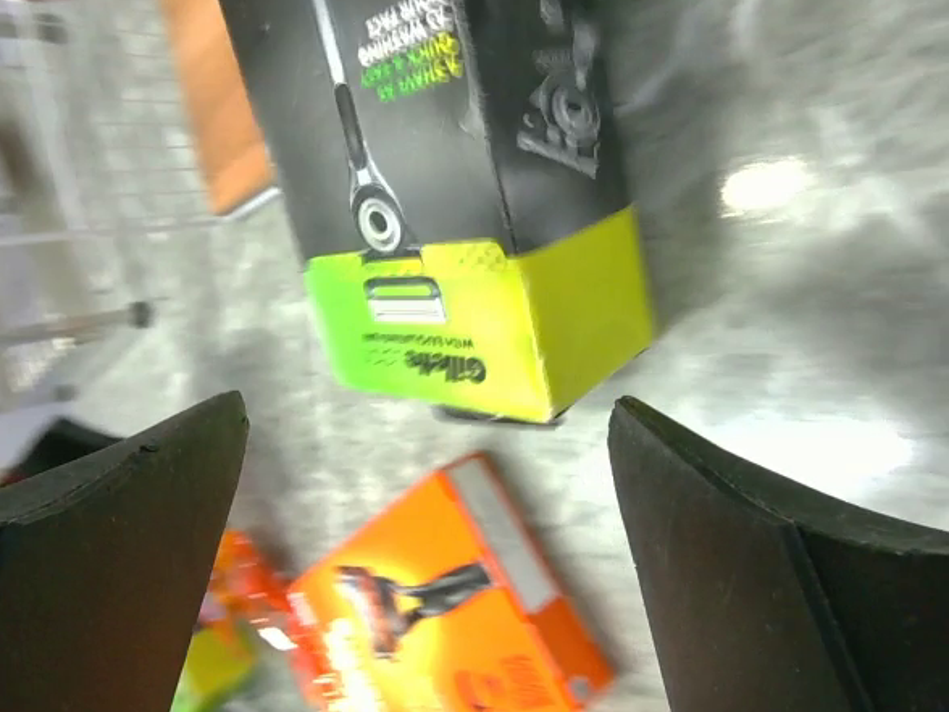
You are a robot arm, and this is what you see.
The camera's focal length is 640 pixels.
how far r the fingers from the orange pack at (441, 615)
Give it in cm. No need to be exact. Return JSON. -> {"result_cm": 16}
